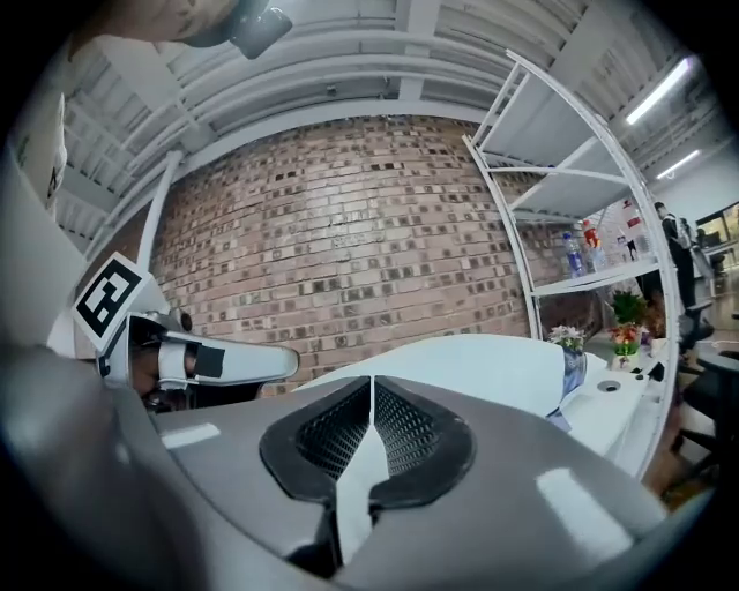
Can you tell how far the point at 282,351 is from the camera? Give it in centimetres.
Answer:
11.6
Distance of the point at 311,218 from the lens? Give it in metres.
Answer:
0.771
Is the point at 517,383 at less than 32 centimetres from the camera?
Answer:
yep
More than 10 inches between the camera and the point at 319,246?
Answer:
yep
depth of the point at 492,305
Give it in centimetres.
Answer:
71.1
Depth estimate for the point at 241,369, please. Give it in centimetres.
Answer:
9.4
